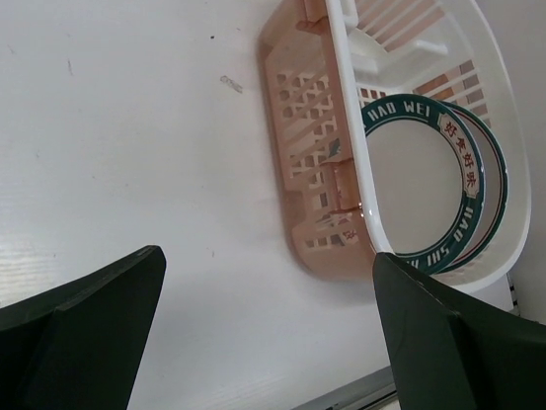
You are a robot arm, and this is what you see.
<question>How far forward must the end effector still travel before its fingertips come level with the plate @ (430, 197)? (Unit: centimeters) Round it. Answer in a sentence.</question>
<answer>The remaining forward travel before the fingers are even with the plate @ (430, 197) is 18 cm.</answer>
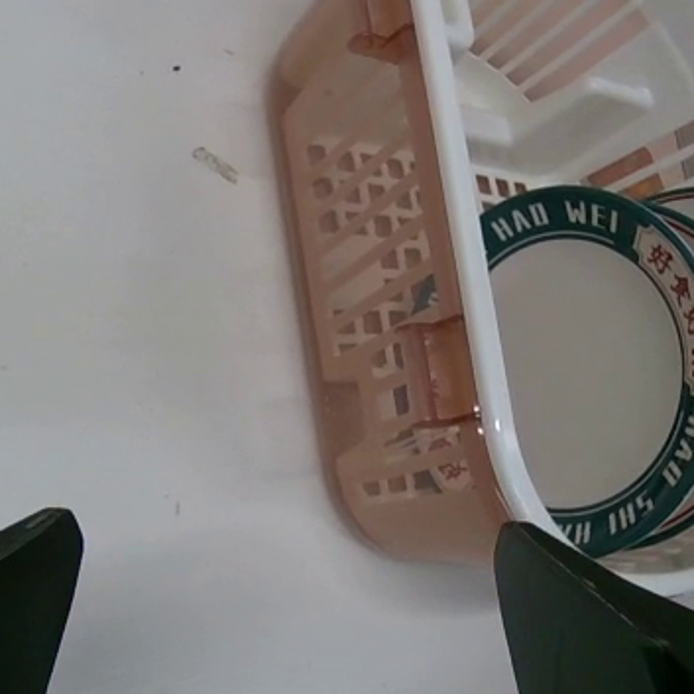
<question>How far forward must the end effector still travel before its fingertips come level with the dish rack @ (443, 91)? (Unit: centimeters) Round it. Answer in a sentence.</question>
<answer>The remaining forward travel before the fingers are even with the dish rack @ (443, 91) is 25 cm.</answer>
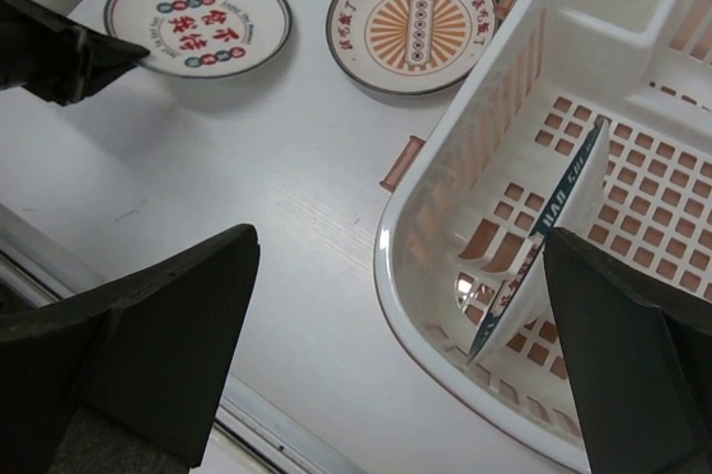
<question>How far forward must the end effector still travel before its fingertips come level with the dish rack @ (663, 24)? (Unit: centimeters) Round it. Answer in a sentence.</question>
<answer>The remaining forward travel before the fingers are even with the dish rack @ (663, 24) is 29 cm.</answer>
